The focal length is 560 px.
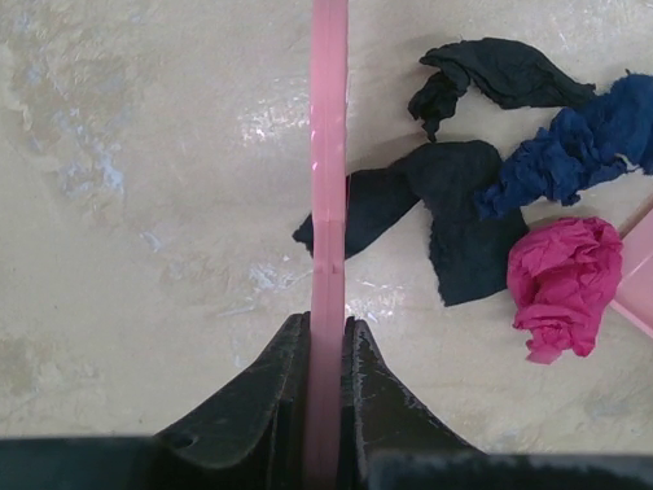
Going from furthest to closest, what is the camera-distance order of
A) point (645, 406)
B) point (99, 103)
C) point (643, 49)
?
1. point (99, 103)
2. point (645, 406)
3. point (643, 49)

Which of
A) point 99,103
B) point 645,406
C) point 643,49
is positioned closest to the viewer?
point 643,49

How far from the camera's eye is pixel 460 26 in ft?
0.88

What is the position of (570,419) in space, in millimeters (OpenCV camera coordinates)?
(136, 97, 302)

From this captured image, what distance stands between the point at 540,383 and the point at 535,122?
14.1 centimetres

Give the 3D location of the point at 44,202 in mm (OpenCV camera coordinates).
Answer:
(-172, -26, 348)

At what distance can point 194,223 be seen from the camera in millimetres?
327

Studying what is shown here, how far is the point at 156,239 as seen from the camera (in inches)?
13.22

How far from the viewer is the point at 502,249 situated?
0.28 m

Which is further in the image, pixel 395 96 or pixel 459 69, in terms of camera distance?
pixel 395 96

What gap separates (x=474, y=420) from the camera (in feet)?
1.04

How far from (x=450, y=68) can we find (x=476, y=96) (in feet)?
0.10

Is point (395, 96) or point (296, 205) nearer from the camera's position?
point (395, 96)

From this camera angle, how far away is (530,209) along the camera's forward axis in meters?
0.28

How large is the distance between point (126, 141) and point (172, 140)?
1.15 inches

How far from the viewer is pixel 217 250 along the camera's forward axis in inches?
12.93

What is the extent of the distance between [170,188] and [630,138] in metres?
0.24

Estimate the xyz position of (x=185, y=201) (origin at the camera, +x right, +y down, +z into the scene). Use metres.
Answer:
(-0.080, -0.025, 0.325)

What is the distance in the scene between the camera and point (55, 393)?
15.10 inches

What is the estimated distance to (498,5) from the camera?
0.26 metres

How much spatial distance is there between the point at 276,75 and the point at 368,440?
252 mm

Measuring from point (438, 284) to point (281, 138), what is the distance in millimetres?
116

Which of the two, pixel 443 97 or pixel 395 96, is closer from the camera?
pixel 443 97
